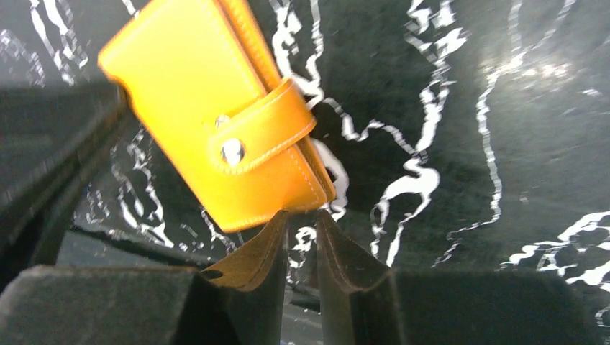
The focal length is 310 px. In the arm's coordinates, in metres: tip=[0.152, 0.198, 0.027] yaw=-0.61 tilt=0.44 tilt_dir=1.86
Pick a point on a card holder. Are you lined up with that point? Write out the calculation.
Card holder: pixel (225, 116)
Where the gripper would land: (304, 209)
Error right in the image ≈ -0.033 m
Error up in the image ≈ 0.048 m
Image right, in the arm's axes = (cos(yaw), sin(yaw)) = (cos(-0.61), sin(-0.61)) = (0.820, -0.573)
Image up, in the arm's axes = (-sin(yaw), cos(yaw)) = (0.573, 0.820)
Move = error right × image right + error up × image up = -0.033 × (0.820, -0.573) + 0.048 × (0.573, 0.820) = (0.000, 0.058) m
New position = tip + move = (0.152, 0.198) + (0.000, 0.058) = (0.152, 0.256) m
Distance to move = √(0.000² + 0.058²) = 0.058 m
Lined up (within 0.02 m)? 0.058 ≥ 0.02, so no
